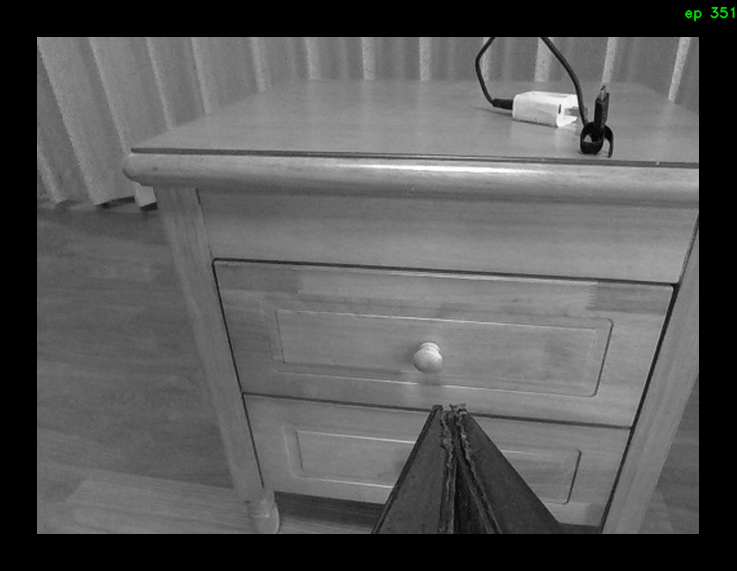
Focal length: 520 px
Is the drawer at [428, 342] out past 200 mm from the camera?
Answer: yes
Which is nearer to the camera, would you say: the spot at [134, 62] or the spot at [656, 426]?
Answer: spot at [656, 426]
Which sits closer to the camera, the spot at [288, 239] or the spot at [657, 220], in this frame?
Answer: spot at [657, 220]
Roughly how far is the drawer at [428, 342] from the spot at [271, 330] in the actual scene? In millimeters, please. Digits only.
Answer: 140
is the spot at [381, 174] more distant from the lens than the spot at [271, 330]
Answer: no
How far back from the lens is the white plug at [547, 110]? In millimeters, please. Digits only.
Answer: 429
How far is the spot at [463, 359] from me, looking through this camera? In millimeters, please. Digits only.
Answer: 439
